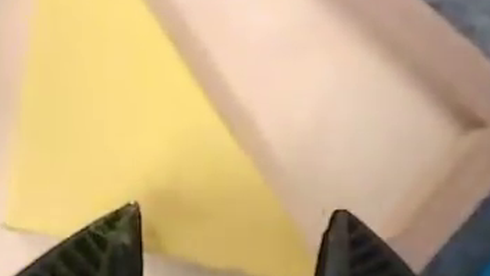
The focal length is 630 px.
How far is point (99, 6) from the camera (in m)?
0.125
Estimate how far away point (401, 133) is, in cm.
13.1
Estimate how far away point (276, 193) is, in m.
0.132
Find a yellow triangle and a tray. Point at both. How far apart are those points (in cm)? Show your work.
Yellow triangle: at (120, 126), depth ≈ 12.8 cm
Tray: at (367, 111), depth ≈ 13.1 cm
Difference across the image ≈ 5.1 cm
Depth difference = 13.1 - 12.8 = 0.3 cm
Total distance = √(difference across the image² + depth difference²) = √(5.1² + 0.3²) = 5.1 cm
